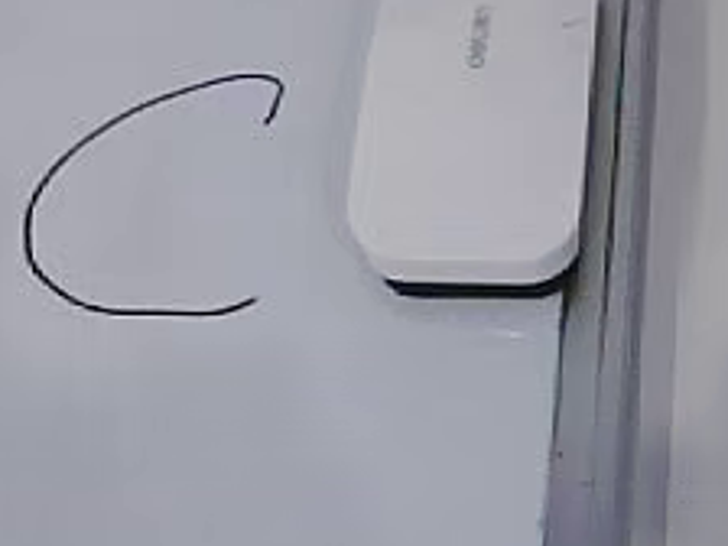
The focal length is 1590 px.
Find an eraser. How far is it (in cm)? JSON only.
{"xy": [482, 95], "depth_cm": 42.0}
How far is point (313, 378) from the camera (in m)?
0.421
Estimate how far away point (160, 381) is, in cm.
42.3
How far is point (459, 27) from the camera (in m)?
0.432
